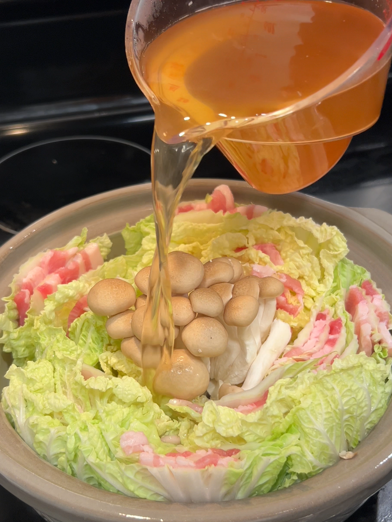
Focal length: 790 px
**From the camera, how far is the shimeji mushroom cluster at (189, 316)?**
41.7 cm

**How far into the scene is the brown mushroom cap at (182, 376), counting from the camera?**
40.7 cm

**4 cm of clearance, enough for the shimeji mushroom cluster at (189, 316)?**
No

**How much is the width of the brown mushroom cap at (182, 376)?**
2.9 cm

